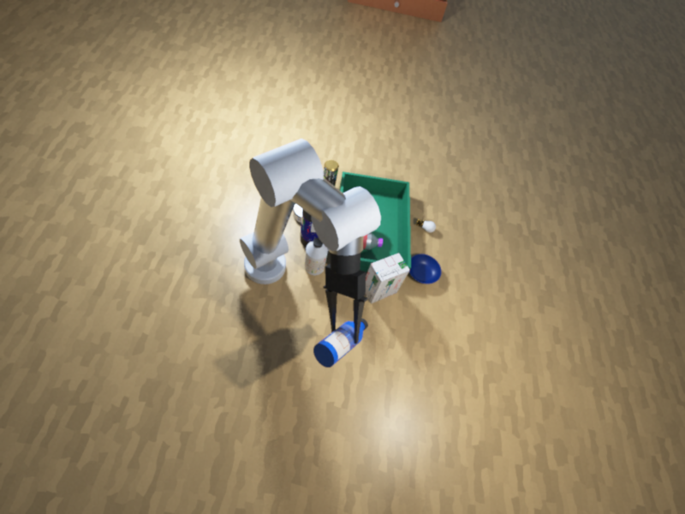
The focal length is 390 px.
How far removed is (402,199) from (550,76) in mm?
1348

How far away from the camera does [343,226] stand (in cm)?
78.5

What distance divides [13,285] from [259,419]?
2.726 feet

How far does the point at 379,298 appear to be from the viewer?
127.8 centimetres

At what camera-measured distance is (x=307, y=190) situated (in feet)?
2.53

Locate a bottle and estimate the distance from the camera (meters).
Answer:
(315,257), 1.214 meters

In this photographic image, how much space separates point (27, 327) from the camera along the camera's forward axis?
43.07 inches

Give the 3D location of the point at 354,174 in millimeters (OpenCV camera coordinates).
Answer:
(47, -312, 1468)

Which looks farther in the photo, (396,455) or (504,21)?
(504,21)

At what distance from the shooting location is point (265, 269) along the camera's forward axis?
1.24 m

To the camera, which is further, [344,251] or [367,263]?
[367,263]

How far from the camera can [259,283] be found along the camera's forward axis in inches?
49.42

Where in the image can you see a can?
[330,171]

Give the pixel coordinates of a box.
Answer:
[385,277]

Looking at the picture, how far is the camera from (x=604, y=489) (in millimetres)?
1084

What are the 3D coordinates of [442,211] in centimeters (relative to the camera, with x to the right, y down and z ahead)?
(39.3, -18.0, 153.3)

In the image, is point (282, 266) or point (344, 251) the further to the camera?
point (282, 266)

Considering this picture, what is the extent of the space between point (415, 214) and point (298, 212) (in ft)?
1.49

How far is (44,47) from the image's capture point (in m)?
1.70

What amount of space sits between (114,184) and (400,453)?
1.29 m
